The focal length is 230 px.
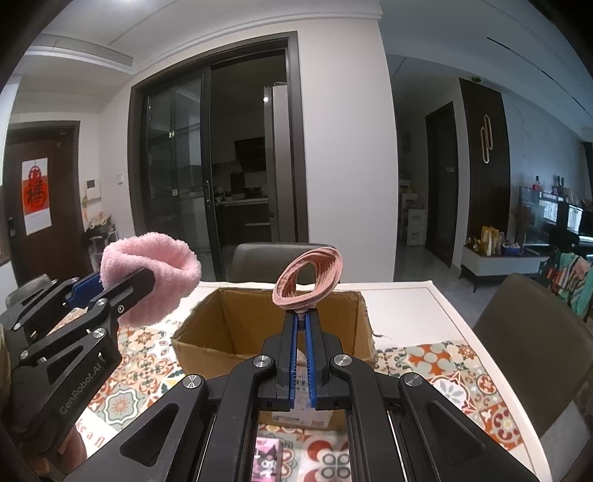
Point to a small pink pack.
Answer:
(267, 460)

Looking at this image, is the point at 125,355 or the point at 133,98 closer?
the point at 125,355

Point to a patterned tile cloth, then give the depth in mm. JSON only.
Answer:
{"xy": [444, 370], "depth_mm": 308}

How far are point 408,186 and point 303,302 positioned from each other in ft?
12.86

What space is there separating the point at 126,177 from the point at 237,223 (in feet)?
6.68

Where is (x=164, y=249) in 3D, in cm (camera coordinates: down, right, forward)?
(-0.5, -10.5, 15.5)

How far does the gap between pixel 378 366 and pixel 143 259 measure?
1.267 feet

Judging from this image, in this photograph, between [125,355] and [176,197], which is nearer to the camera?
[125,355]

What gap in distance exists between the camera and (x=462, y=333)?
1.280ft

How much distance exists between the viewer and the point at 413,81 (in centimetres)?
196.1

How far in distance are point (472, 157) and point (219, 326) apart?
262.3 cm

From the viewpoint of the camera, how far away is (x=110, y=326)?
76 mm

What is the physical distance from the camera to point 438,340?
1.274 ft

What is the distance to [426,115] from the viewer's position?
2.49 metres

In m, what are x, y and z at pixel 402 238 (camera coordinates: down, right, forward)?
(-0.258, 1.588, 3.296)

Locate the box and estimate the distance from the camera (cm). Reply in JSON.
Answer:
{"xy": [206, 334], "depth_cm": 30.8}

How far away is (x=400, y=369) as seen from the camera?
0.34 metres

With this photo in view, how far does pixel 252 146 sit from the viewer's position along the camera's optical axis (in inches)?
128.54

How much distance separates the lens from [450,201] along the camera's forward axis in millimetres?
2370

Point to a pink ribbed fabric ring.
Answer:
(309,284)

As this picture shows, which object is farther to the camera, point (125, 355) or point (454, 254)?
point (454, 254)
